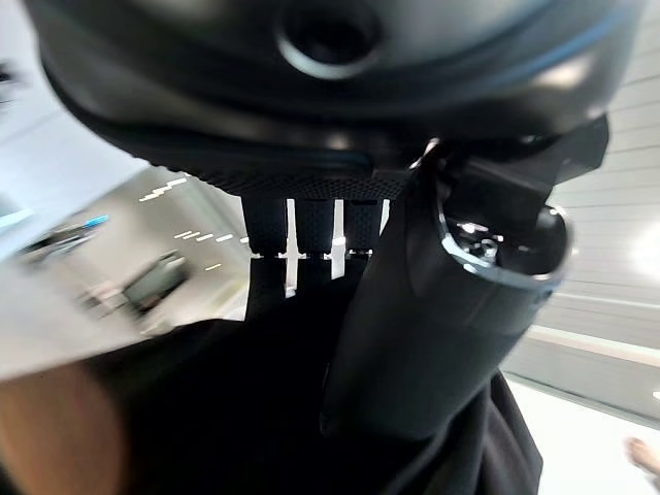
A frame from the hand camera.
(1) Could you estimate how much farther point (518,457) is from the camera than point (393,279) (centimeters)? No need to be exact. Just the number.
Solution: 2
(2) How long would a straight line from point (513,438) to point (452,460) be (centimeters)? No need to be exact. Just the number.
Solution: 3
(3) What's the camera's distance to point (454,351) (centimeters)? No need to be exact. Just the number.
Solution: 8
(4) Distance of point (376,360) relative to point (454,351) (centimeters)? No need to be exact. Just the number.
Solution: 2
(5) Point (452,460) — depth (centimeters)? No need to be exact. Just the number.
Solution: 8
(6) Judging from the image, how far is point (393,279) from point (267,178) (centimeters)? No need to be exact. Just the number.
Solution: 5
